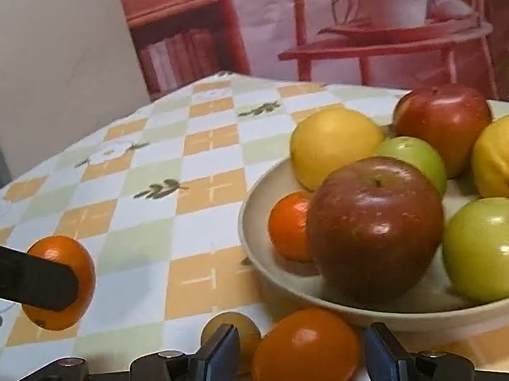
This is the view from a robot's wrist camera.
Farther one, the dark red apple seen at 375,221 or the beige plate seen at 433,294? the beige plate
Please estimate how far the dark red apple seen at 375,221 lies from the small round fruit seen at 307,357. 6.0 centimeters
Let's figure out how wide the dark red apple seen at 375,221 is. 5.7 centimeters
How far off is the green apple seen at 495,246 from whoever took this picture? 16.9 centimeters
